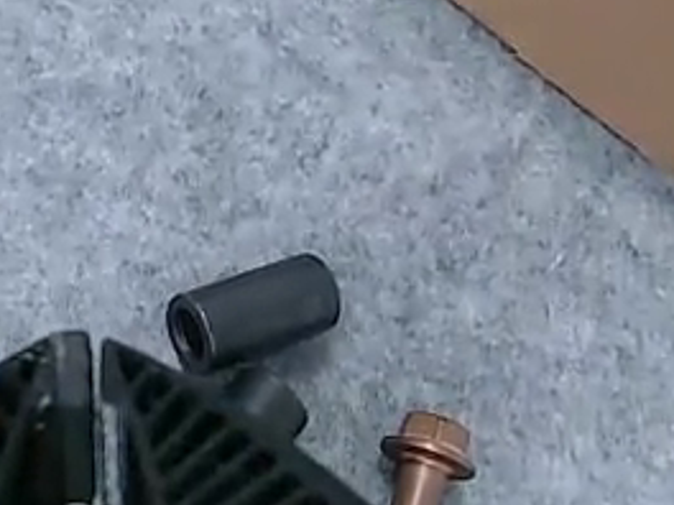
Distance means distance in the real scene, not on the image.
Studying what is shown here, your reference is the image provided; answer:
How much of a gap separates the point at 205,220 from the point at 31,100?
1.91 inches

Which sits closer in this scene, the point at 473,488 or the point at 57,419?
the point at 57,419

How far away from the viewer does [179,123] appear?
27.0 centimetres

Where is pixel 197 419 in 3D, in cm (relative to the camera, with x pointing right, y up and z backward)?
(-1.3, -1.6, -11.4)

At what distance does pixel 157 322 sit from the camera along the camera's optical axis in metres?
0.253

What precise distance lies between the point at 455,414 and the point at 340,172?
62 millimetres

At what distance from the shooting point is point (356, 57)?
0.969 ft

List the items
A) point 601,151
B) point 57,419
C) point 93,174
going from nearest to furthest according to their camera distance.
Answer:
point 57,419 → point 93,174 → point 601,151

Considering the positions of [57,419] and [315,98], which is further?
[315,98]

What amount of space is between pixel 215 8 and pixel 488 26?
0.077 meters

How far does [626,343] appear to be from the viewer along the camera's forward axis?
0.301 m

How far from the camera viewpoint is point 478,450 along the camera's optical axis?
0.898 ft

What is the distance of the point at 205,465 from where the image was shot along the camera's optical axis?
4.26 inches

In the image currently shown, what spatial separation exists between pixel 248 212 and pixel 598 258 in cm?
9.1

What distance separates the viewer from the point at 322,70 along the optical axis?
291 millimetres

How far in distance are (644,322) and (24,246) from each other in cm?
15.5

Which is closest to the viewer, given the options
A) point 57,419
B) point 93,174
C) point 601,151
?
point 57,419

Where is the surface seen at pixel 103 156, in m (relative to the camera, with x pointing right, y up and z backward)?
(-0.053, 0.022, -0.259)

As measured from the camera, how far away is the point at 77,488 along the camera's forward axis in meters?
0.119

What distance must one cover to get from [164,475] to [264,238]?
0.536ft

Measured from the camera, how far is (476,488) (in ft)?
0.885

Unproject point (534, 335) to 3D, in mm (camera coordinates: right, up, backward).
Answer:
(46, -19, -290)

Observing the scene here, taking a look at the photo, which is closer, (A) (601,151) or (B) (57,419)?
(B) (57,419)
